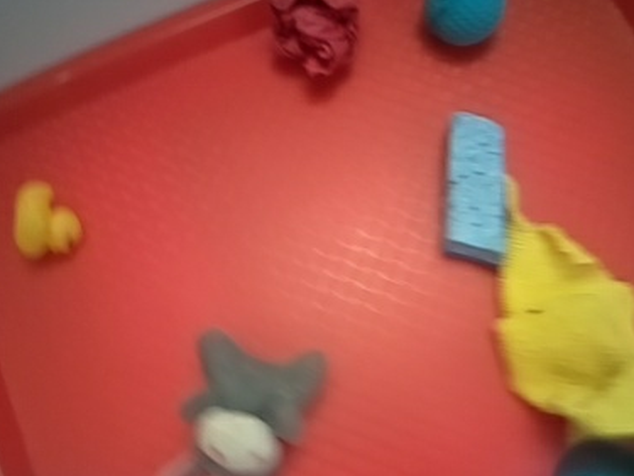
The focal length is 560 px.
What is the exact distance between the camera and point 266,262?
0.28 m

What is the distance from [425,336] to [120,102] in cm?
20.1

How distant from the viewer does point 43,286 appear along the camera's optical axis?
28.0 centimetres

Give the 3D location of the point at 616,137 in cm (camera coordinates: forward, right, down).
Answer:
(28.5, 15.5, -5.3)

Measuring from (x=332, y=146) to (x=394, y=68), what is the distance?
5.5cm

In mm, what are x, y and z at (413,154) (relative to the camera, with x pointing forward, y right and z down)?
(287, 49, -43)

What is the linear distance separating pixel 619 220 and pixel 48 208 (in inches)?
11.06

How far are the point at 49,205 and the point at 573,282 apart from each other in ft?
0.83

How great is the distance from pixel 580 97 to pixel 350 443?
0.702ft

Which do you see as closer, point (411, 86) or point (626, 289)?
point (626, 289)

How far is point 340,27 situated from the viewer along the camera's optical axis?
0.918 ft

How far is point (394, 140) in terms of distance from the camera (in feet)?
0.95

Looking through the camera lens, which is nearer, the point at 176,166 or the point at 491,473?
the point at 491,473

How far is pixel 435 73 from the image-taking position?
29.9 centimetres

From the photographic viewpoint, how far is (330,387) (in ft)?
0.85

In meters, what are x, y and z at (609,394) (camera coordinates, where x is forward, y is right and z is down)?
(0.218, 0.121, 0.064)

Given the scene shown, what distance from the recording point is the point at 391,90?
29.8cm

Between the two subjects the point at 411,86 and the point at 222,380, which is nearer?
the point at 222,380

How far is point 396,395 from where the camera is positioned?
0.840ft

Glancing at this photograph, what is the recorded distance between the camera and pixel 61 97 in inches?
11.88

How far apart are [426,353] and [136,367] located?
14.0 cm
